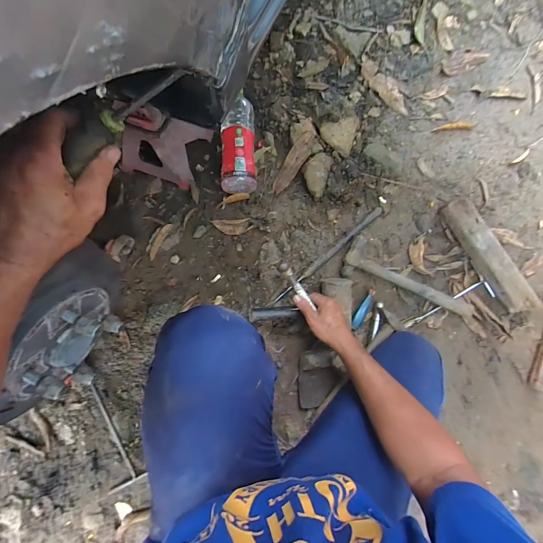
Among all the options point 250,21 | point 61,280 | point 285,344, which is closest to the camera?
point 61,280

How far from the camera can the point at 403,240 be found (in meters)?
0.749

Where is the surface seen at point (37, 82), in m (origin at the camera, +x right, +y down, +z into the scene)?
(-0.073, -0.059, 0.093)

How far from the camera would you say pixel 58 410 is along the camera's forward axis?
735mm

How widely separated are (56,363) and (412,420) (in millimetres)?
470

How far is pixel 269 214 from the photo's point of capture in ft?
2.430

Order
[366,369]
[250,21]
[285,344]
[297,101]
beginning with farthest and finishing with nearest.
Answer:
1. [297,101]
2. [285,344]
3. [366,369]
4. [250,21]

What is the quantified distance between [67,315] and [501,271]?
88.5 centimetres

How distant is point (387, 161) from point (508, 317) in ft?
1.639

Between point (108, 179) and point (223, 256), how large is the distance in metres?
0.496

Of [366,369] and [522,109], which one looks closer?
[366,369]

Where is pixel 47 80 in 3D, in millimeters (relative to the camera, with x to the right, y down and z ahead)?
(-73, -62, 96)

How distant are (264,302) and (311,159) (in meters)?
0.381

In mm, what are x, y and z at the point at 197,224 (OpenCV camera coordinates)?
(-186, -120, 745)

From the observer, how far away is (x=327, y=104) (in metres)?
0.761

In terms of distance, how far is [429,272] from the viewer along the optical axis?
744 mm

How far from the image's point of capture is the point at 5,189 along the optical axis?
0.202 metres

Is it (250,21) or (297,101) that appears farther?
(297,101)

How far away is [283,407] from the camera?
697mm

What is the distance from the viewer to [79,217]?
0.756 feet

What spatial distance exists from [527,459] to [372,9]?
4.039 feet

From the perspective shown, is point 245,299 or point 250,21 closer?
point 250,21

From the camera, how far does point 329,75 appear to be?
787 millimetres
